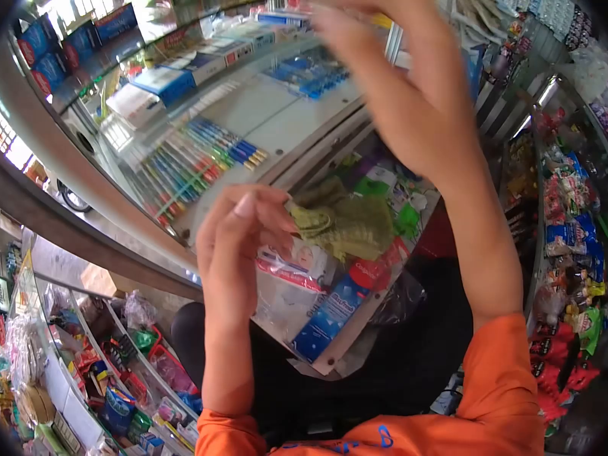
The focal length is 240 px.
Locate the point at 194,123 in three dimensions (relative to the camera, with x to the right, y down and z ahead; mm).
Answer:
(-179, -171, 325)

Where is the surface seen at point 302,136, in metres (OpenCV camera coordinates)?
(-0.003, -0.134, 0.326)

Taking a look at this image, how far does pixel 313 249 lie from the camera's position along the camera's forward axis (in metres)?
0.425

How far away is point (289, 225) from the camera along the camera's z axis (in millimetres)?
178

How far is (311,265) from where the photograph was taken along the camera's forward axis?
0.416m

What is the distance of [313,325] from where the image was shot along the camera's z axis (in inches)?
14.24

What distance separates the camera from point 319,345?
348 millimetres

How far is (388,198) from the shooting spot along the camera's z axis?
17.83 inches

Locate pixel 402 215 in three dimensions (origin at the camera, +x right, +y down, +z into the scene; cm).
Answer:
(20.6, -2.5, 45.9)

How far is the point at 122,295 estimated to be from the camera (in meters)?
1.003

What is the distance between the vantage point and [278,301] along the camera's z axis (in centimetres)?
41.6

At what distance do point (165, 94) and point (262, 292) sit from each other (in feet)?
1.302

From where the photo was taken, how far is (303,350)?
1.129 feet
